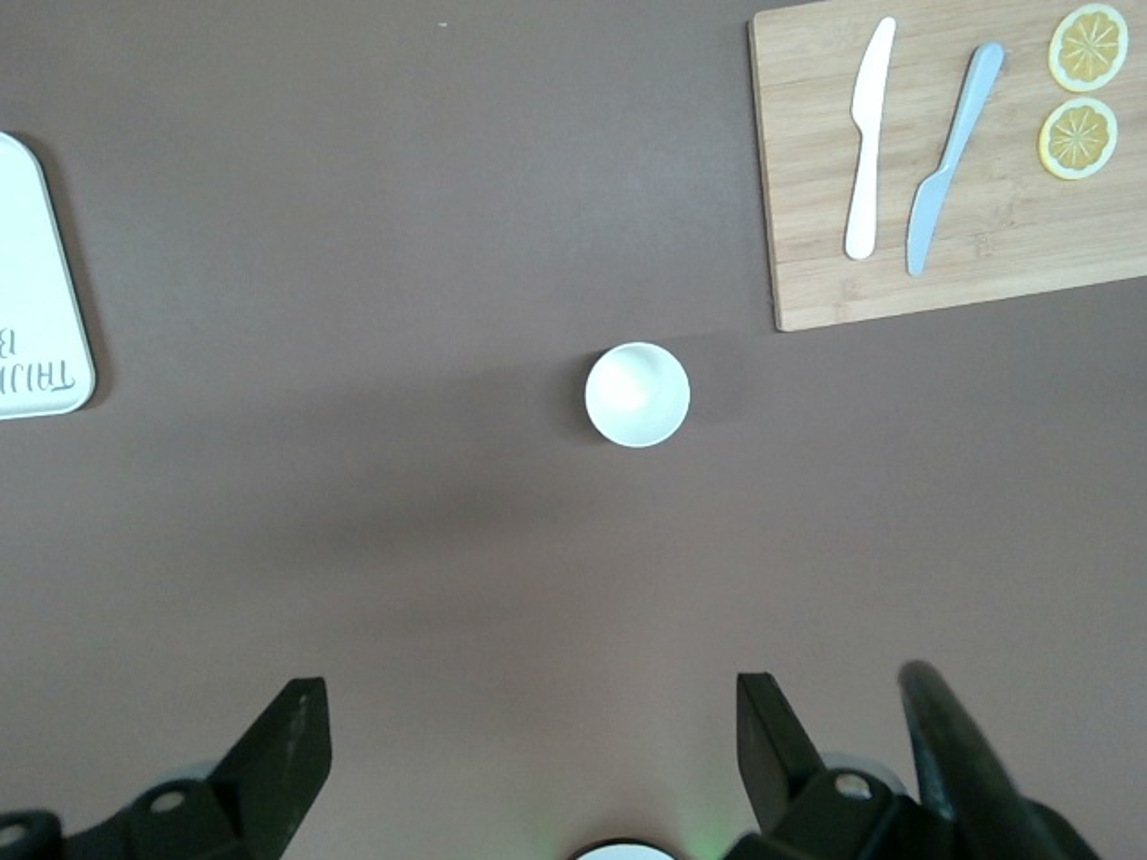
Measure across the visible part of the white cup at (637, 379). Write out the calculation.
Real size ≈ 7.7 cm
Edges: (637, 343), (637, 447)
Size in the image = 447 - 343 = 104 px
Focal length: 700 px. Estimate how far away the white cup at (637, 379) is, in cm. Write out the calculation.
Distance from the camera = focal length × real size / size in the image = 700 × 7.7 / 104 = 51.8 cm
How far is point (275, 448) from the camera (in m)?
0.590
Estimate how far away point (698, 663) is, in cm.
64.3
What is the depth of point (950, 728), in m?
0.114
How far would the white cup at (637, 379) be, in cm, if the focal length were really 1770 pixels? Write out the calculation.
Distance from the camera = focal length × real size / size in the image = 1770 × 7.7 / 104 = 131.0 cm
